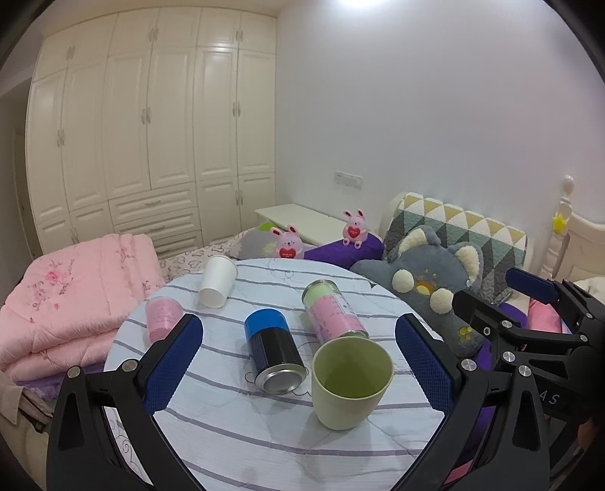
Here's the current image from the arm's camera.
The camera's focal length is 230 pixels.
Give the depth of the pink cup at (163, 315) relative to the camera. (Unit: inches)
approximately 11.9 inches

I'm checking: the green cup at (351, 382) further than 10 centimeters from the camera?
yes

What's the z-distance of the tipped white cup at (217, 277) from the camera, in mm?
approximately 409 millimeters

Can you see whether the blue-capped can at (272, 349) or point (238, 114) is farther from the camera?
point (238, 114)

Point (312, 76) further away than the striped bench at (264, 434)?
yes

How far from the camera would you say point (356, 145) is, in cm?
approximately 134.9 centimeters

